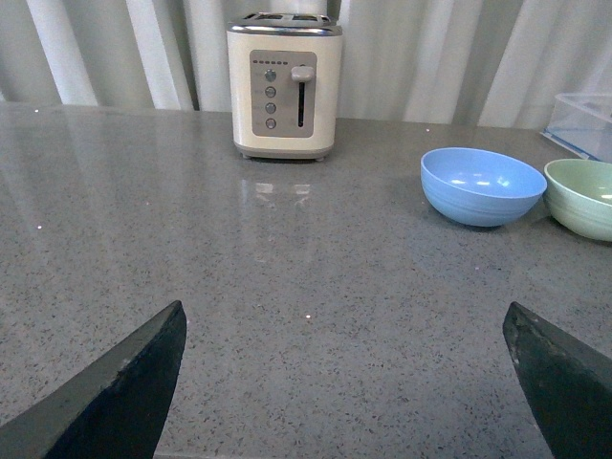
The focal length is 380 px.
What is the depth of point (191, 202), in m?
0.46
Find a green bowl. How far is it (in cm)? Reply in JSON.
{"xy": [587, 217], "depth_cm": 38.8}
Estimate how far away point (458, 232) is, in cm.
41.7
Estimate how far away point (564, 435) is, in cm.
8.0
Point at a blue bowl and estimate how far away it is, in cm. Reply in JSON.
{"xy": [495, 184], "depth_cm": 46.1}
